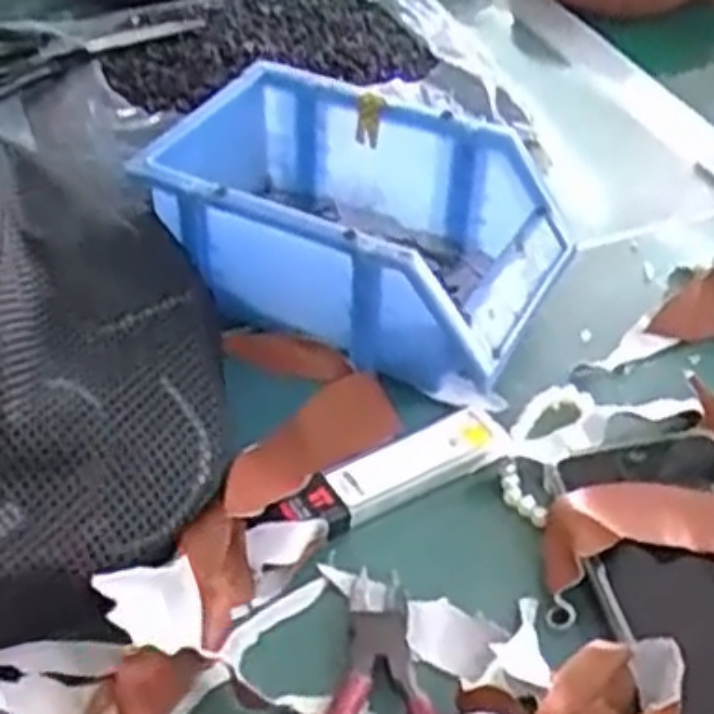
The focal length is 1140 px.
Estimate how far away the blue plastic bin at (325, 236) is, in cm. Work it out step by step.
Edge pixels: (146, 145), (539, 304)
Real size ~ 19.6 cm
Size in the image = sqrt((539 - 146)**2 + (304 - 145)**2) = 424 px
Distance = focal length * real size / size in the image = 1140 * 19.6 / 424 = 52.7 cm
